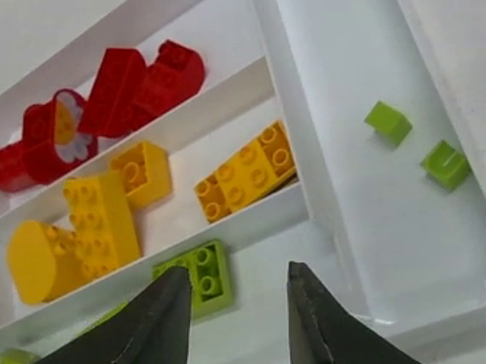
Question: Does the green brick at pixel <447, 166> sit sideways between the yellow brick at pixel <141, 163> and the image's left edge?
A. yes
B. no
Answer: B. no

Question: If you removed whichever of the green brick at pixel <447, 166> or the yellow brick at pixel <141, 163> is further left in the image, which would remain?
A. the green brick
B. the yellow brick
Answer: A. the green brick

